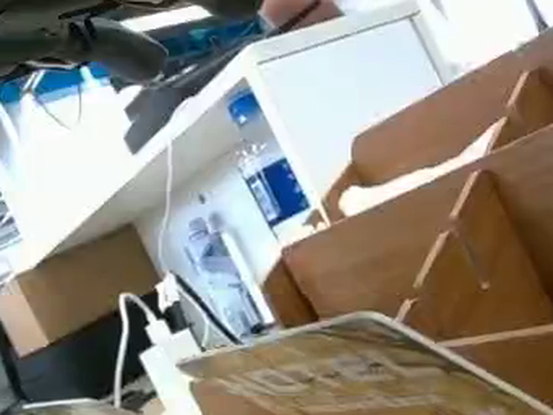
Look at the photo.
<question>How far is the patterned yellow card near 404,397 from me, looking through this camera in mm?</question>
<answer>99 millimetres.</answer>
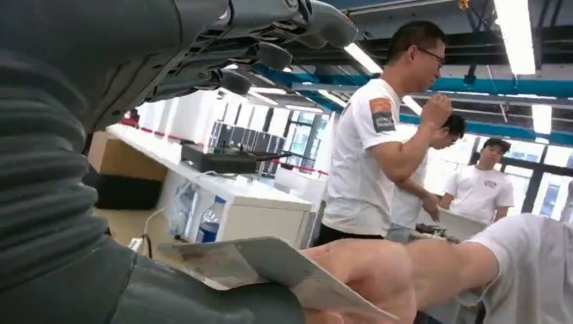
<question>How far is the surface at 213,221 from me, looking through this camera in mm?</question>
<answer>524 millimetres.</answer>
